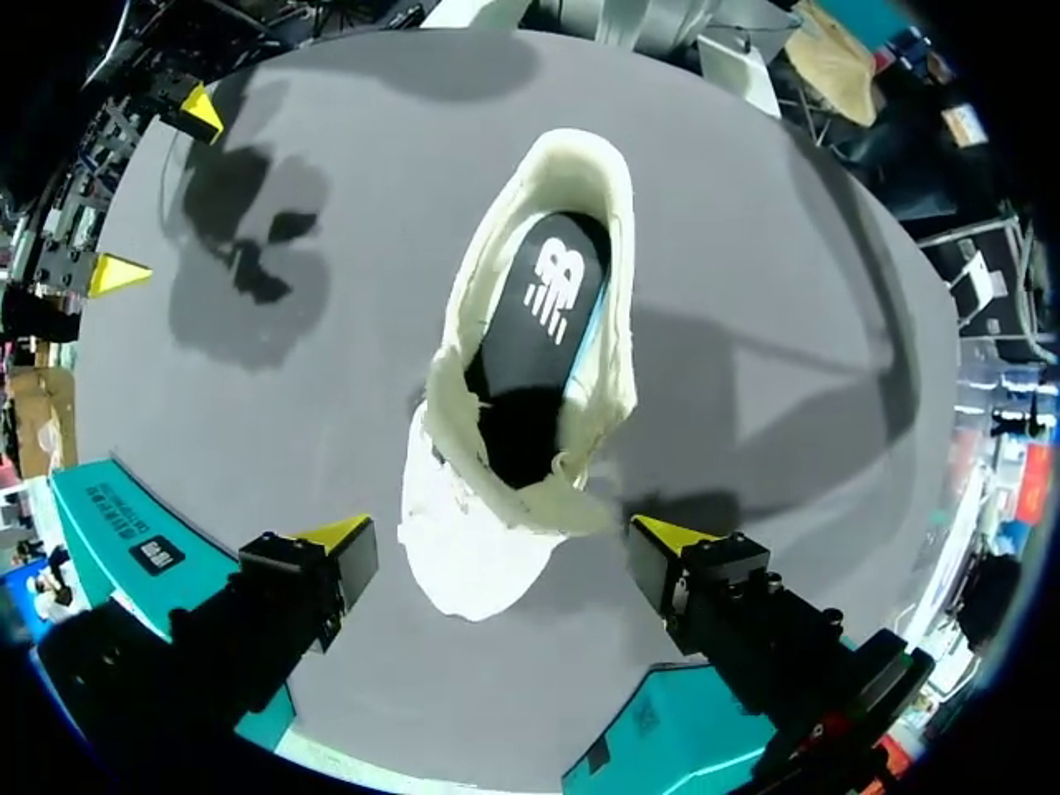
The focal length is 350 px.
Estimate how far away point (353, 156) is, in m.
0.227
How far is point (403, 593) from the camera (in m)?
0.247
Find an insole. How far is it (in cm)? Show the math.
Pixel: (520, 368)
Opposite edges: (485, 331), (577, 359)
Size in pixels = sqrt((577 - 485)^2 + (359 - 331)^2) = 96 px
Physical size: about 5.5 cm
Depth = focal length * physical size / size in pixels = 350 * 5.5 / 96 = 20.1 cm
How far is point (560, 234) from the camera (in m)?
0.189
